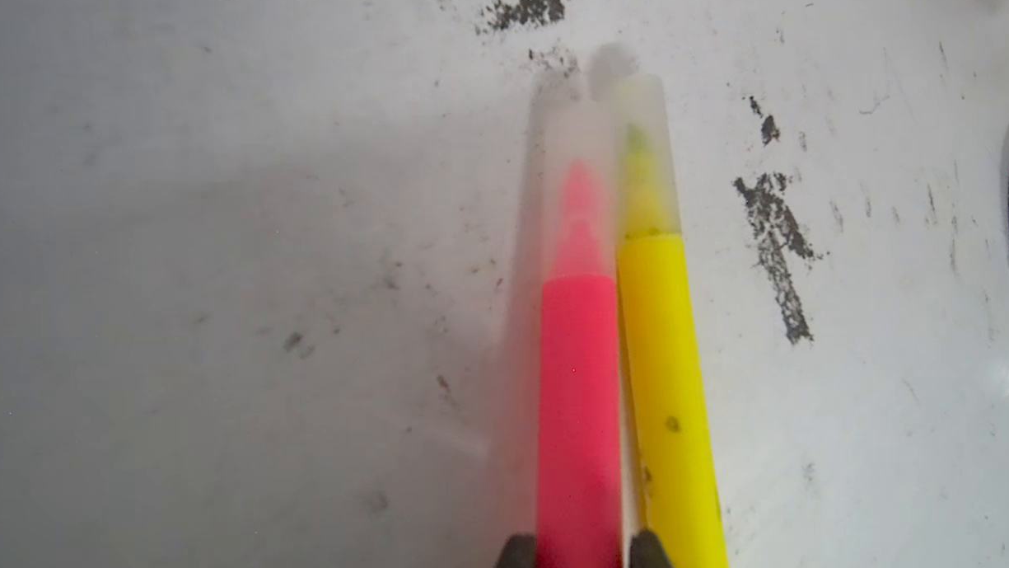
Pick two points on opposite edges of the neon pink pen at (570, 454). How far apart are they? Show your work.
True size ≈ 1.5 cm
Endpoints: (538, 454), (620, 454)
Size in pixels = 620 - 538 = 82 px
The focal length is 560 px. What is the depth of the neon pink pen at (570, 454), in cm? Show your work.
Distance = focal length · true size / size in pixels = 560 · 1.5 / 82 = 10.2 cm
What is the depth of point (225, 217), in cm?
9.1
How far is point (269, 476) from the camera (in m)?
0.087
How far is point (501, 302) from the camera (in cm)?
11.2
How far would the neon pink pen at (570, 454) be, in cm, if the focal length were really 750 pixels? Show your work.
Distance = focal length · true size / size in pixels = 750 · 1.5 / 82 = 13.7 cm
